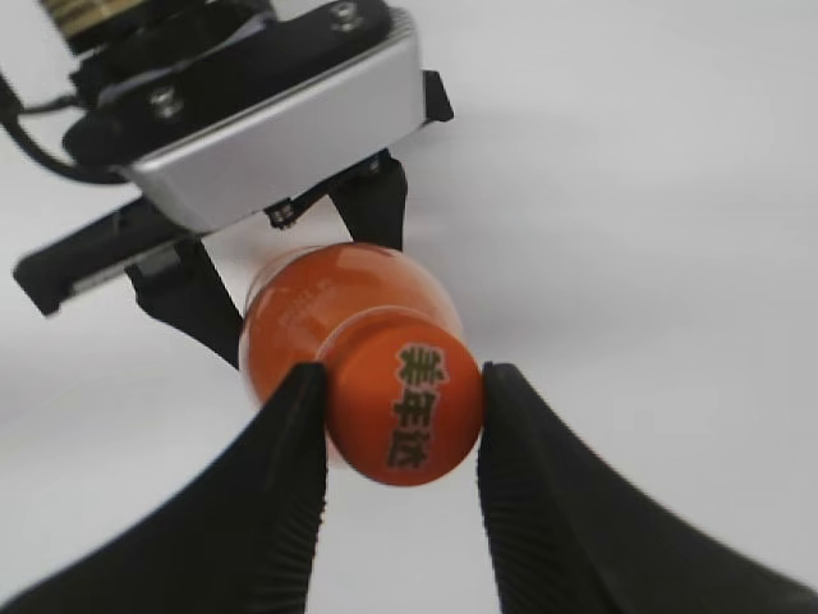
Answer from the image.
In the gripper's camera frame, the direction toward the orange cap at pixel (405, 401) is up.
